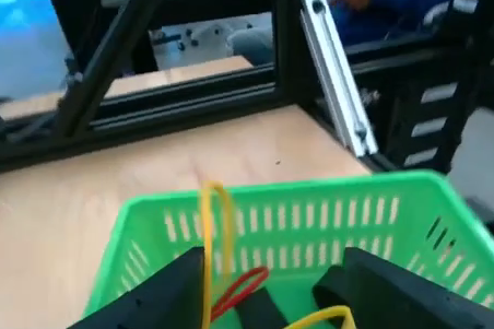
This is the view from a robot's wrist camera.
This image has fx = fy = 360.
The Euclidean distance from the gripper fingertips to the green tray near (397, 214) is 0.09 m.
